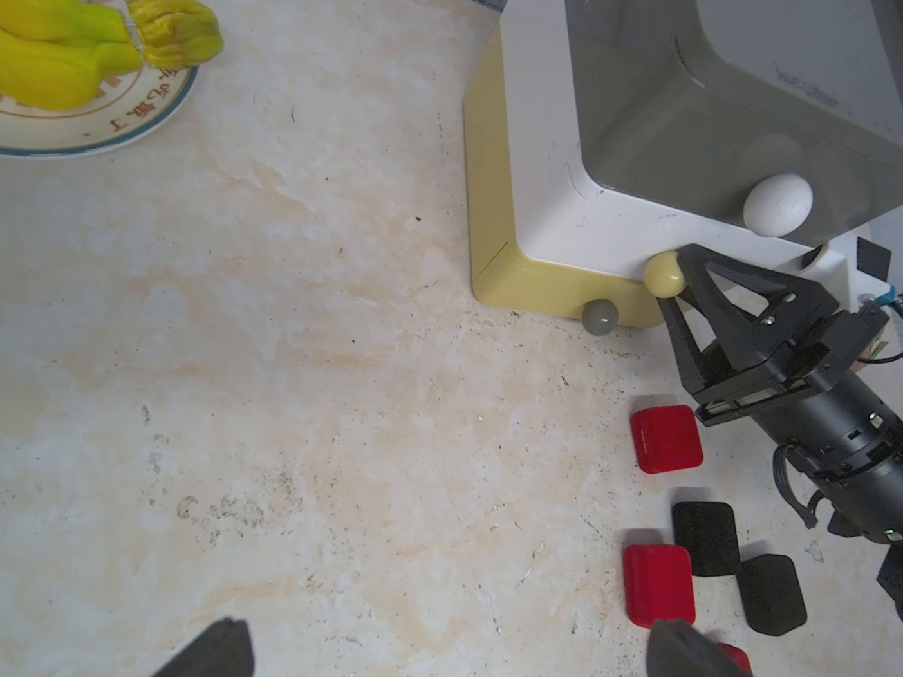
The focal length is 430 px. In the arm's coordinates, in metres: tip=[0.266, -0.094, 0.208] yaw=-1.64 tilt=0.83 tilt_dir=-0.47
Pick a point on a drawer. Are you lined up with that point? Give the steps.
Drawer: at (739, 78)
Where the gripper would land, going straight down: (315, 560)
Offset right in the image ≈ 0.124 m
Offset up in the image ≈ 0.181 m
Image right, in the arm's axes = (cos(yaw), sin(yaw)) = (cos(-1.64), sin(-1.64)) = (-0.069, -0.998)
Image up, in the arm's axes = (-sin(yaw), cos(yaw)) = (0.998, -0.069)
Move = offset right × image right + offset up × image up = 0.124 × (-0.069, -0.998) + 0.181 × (0.998, -0.069) = (0.172, -0.136) m
Target = tip + move = (0.266, -0.094) + (0.172, -0.136) = (0.438, -0.230) m
Length of the move = √(0.172² + (-0.136)²) = 0.219 m
Lined up (within 0.02 m)? 0.219 ≥ 0.02, so no
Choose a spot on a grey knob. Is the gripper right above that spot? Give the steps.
Grey knob: at (600, 316)
Where the gripper would land, going straight down: (315, 560)
Offset right in the image ≈ 0.204 m
Offset up in the image ≈ 0.168 m
Image right, in the arm's axes = (cos(yaw), sin(yaw)) = (cos(-1.64), sin(-1.64)) = (-0.069, -0.998)
Image up, in the arm's axes = (-sin(yaw), cos(yaw)) = (0.998, -0.069)
Move = offset right × image right + offset up × image up = 0.204 × (-0.069, -0.998) + 0.168 × (0.998, -0.069) = (0.154, -0.215) m
Target = tip + move = (0.266, -0.094) + (0.154, -0.215) = (0.420, -0.309) m
Length of the move = √(0.154² + (-0.215)²) = 0.264 m
Lined up (within 0.02 m)? 0.264 ≥ 0.02, so no
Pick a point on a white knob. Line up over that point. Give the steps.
White knob: at (778, 204)
Where the gripper would land, going straight down: (315, 560)
Offset right in the image ≈ 0.193 m
Offset up in the image ≈ 0.166 m
Image right, in the arm's axes = (cos(yaw), sin(yaw)) = (cos(-1.64), sin(-1.64)) = (-0.069, -0.998)
Image up, in the arm's axes = (-sin(yaw), cos(yaw)) = (0.998, -0.069)
Move = offset right × image right + offset up × image up = 0.193 × (-0.069, -0.998) + 0.166 × (0.998, -0.069) = (0.152, -0.204) m
Target = tip + move = (0.266, -0.094) + (0.152, -0.204) = (0.418, -0.298) m
Length of the move = √(0.152² + (-0.204)²) = 0.254 m
Lined up already (within 0.02 m)? 0.254 ≥ 0.02, so no
